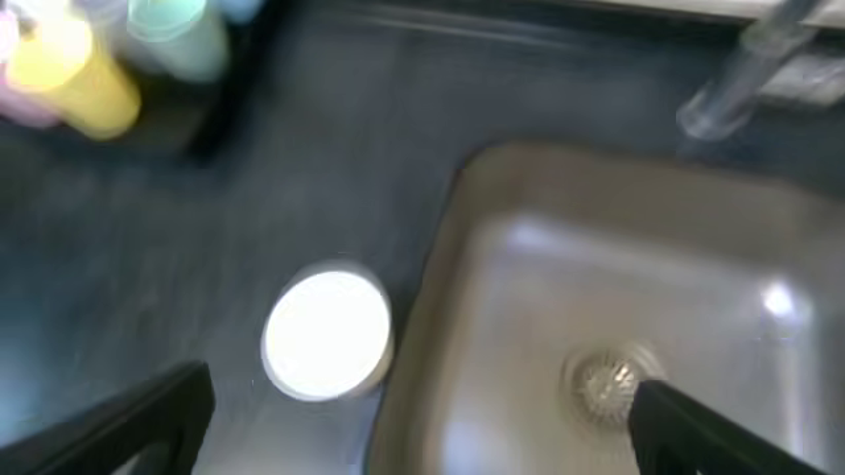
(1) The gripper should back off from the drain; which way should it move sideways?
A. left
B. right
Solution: A. left
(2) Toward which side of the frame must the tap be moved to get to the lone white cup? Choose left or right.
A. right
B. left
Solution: B. left
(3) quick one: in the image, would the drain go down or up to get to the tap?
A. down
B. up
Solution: B. up
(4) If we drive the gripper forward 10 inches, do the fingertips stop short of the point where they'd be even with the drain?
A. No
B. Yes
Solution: A. No
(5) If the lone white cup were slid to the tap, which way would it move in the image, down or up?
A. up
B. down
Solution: A. up
